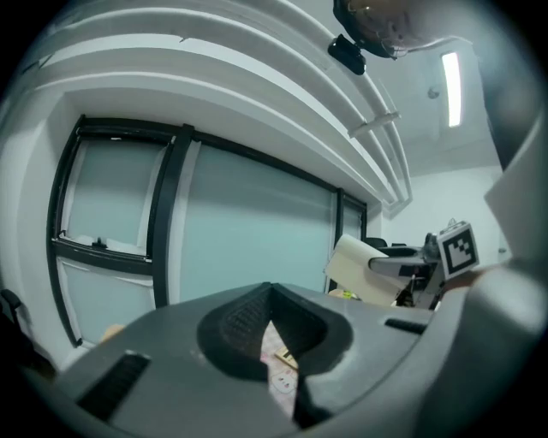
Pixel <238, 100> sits 55.6 centimeters from the camera.
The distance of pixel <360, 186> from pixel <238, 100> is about 146.2 centimeters.
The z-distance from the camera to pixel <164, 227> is 57.3 centimeters.
